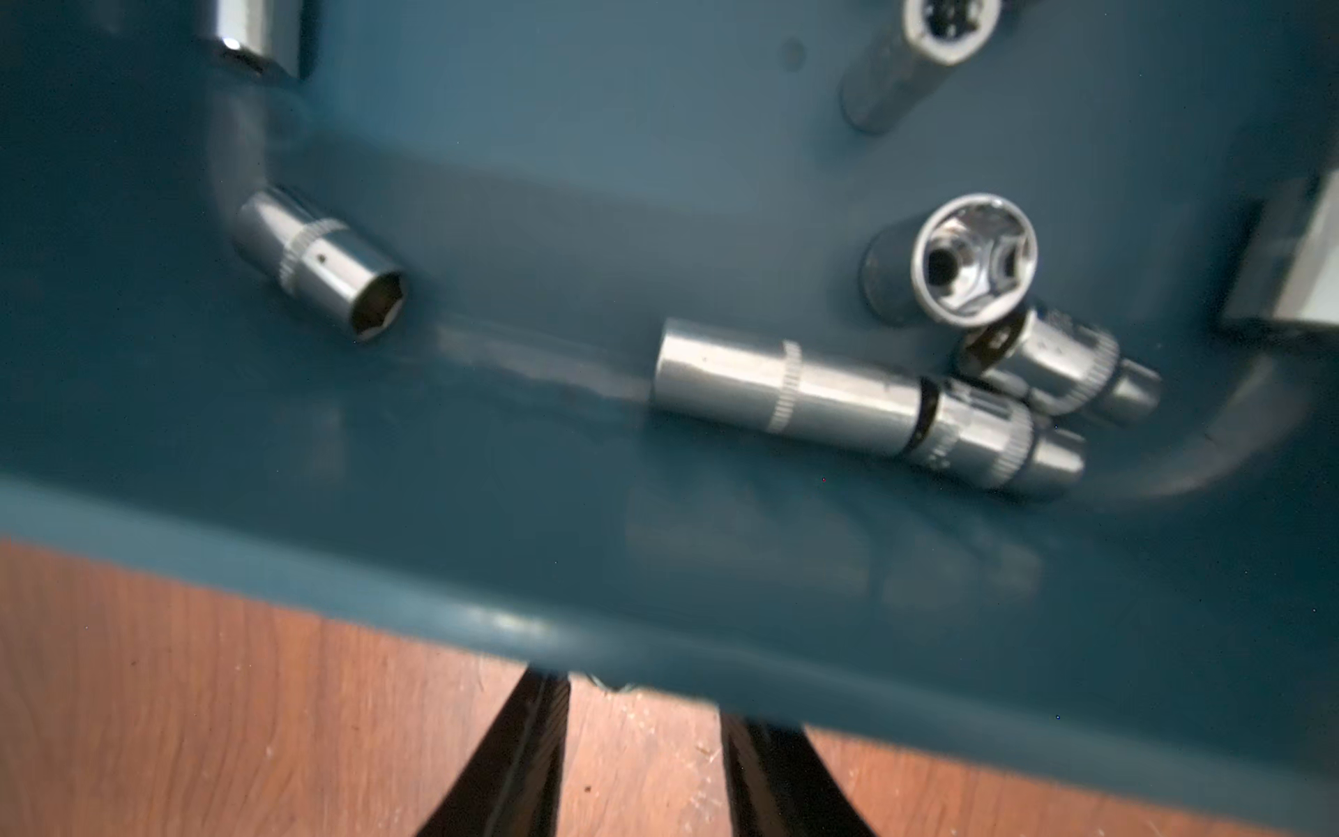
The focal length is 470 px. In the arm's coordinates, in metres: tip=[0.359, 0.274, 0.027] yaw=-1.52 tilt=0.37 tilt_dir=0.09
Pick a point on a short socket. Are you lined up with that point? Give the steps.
Short socket: at (323, 263)
Spot straight below the gripper: (656, 639)
Error right in the picture ~ -0.064 m
Error up in the picture ~ 0.077 m
Picture right, in the arm's axes = (cos(yaw), sin(yaw)) = (cos(-1.52), sin(-1.52)) = (0.051, -0.999)
Picture up, in the arm's axes = (-sin(yaw), cos(yaw)) = (0.999, 0.051)
Move = error right * picture right + error up * picture up = -0.064 * (0.051, -0.999) + 0.077 * (0.999, 0.051) = (0.074, 0.068) m
New position = tip + move = (0.359, 0.274) + (0.074, 0.068) = (0.433, 0.342) m
Distance to move = sqrt(0.074**2 + 0.068**2) = 0.100 m
Lined up (within 0.02 m)? 0.100 >= 0.02, so no
